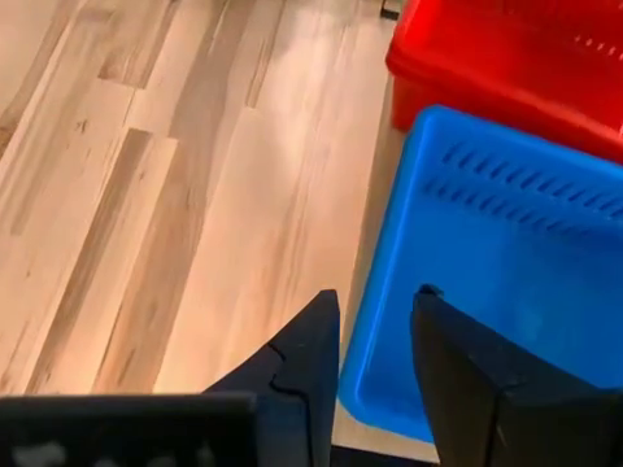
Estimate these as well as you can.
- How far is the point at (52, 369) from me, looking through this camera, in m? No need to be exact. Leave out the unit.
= 0.33
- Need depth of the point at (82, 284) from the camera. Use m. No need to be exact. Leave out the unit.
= 0.34
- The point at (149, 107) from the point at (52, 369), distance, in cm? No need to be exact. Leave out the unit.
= 23
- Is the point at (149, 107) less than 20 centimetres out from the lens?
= nope
